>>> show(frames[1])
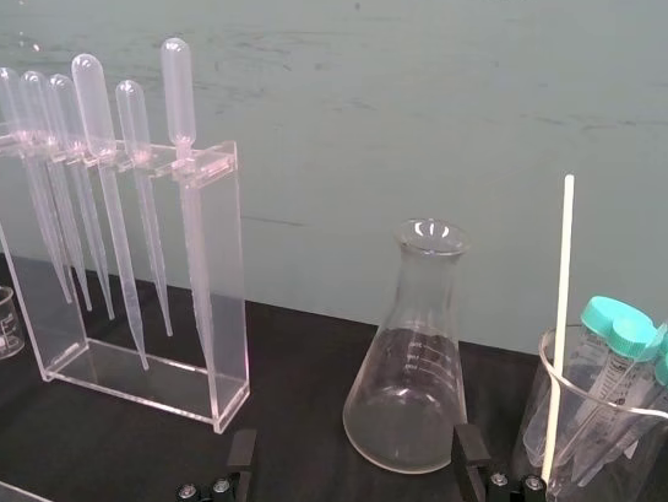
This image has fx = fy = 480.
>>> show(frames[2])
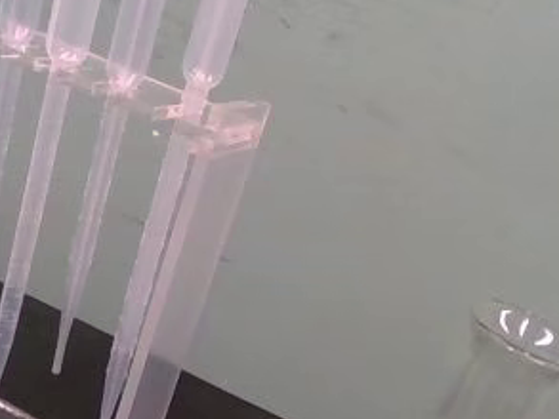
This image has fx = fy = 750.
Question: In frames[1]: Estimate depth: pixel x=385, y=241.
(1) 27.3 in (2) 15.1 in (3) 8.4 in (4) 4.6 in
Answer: 1

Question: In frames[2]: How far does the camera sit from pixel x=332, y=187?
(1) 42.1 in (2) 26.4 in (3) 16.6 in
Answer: 2

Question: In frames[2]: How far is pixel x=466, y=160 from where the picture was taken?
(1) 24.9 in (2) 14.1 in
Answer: 1

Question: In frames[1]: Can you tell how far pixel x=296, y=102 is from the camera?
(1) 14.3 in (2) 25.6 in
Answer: 2

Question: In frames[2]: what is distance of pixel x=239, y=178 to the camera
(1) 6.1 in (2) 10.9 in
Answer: 2

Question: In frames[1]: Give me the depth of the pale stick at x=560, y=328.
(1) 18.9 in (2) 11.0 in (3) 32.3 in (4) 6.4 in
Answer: 2

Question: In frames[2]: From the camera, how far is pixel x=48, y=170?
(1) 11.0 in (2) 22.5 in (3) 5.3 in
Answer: 1

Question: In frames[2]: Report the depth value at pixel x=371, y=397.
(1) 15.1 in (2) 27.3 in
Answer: 2

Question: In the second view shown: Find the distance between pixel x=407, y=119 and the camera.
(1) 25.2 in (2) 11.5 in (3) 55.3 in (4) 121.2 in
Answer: 1

